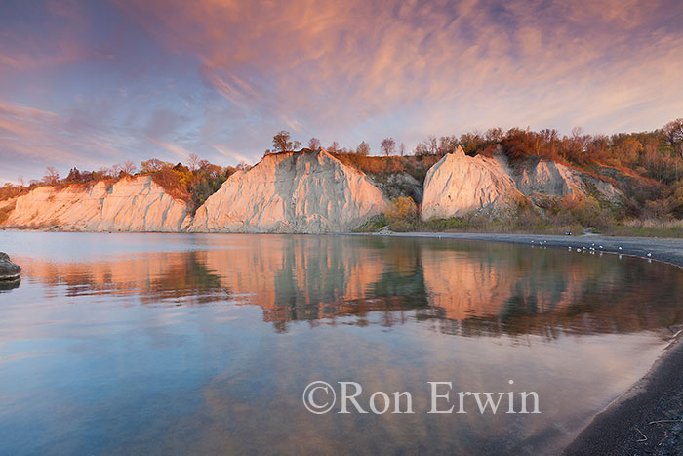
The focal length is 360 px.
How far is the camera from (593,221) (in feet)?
131

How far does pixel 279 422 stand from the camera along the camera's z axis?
137 inches

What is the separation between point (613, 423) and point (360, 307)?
561 centimetres

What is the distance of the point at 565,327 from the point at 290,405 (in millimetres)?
5474

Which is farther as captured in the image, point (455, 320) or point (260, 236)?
point (260, 236)

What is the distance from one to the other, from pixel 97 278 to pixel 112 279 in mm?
882

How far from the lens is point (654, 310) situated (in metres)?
8.02

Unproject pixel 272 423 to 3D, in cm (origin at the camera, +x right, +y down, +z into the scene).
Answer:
(-66, 189, 346)

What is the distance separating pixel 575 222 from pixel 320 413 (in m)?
46.0

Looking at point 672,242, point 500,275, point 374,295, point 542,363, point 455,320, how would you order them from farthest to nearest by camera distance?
1. point 672,242
2. point 500,275
3. point 374,295
4. point 455,320
5. point 542,363

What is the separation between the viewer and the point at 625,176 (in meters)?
54.9

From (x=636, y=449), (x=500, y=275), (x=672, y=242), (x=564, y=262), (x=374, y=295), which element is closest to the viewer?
(x=636, y=449)

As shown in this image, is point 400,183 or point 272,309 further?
point 400,183

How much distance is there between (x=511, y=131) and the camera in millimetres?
65938

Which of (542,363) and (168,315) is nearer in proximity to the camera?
(542,363)

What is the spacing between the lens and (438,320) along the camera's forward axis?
7199 mm

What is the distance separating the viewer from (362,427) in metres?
3.39

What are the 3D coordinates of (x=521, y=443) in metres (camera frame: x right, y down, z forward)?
(1.55, 1.86, 3.08)

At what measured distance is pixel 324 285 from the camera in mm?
11633

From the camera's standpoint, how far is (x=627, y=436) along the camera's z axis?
3.09 metres

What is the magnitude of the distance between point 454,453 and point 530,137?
2840 inches

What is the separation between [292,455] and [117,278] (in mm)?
12952

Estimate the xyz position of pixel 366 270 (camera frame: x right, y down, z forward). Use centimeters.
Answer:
(105, 181, 1513)
